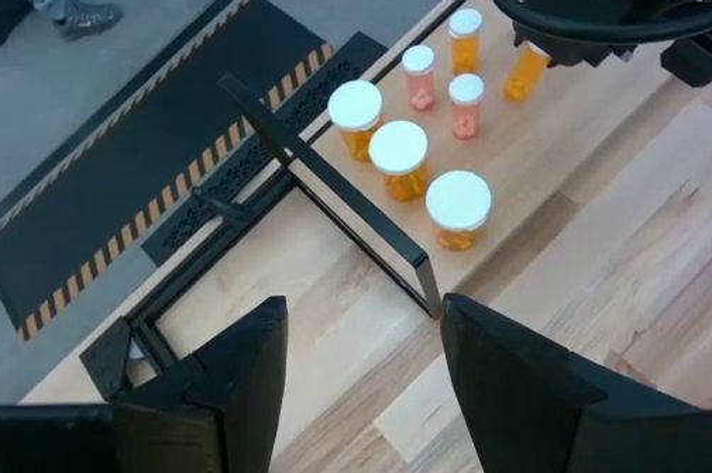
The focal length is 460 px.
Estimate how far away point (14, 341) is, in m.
1.561
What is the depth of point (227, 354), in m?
0.074
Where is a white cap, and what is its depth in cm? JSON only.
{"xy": [460, 196], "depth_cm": 32.7}
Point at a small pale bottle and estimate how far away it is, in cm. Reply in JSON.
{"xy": [399, 138], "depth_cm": 35.6}
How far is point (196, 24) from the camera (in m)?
1.832
